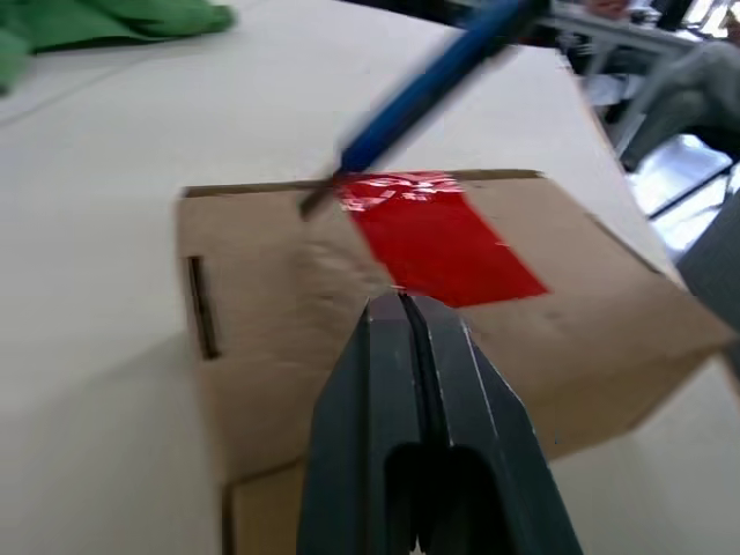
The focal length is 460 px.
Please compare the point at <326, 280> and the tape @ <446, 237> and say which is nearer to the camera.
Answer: The point at <326, 280>.
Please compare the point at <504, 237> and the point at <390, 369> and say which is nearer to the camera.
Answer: The point at <390, 369>.
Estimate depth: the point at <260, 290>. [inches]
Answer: 4.6 inches.
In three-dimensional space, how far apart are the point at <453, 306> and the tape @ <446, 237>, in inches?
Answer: 1.2 inches.
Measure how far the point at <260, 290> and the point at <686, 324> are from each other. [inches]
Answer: 4.7 inches.
